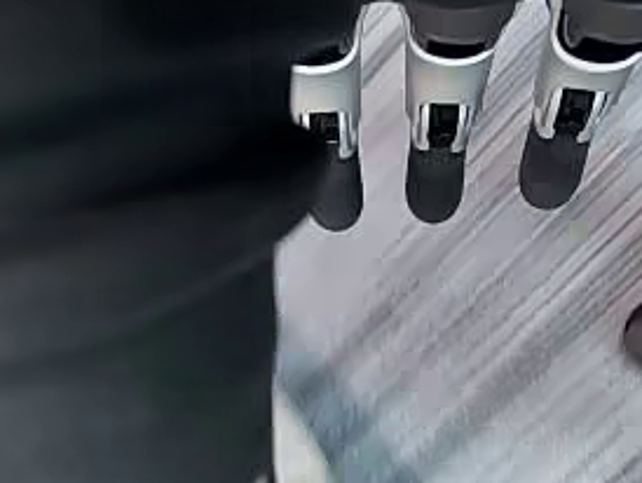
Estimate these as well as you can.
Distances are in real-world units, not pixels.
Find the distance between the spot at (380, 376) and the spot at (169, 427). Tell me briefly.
Around 607mm, point to point.
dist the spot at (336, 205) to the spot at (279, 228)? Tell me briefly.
Roughly 101mm in a straight line.
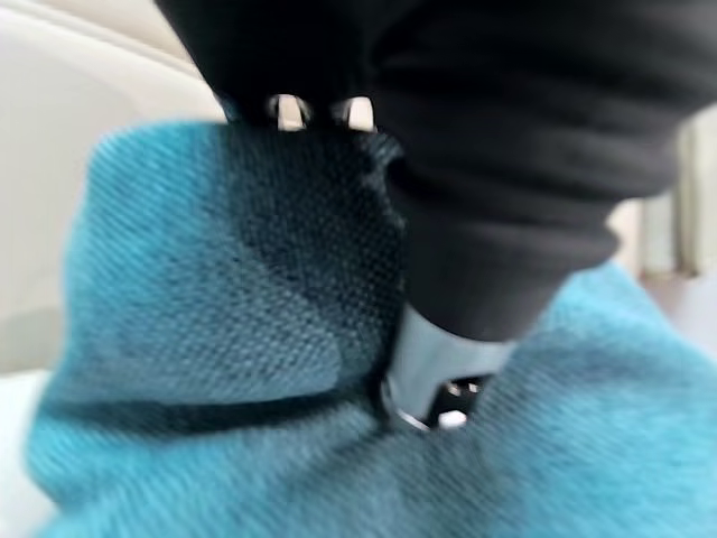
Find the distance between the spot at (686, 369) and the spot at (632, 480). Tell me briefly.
Around 35mm, point to point.
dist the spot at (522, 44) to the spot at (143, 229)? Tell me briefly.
Roughly 80mm in a straight line.
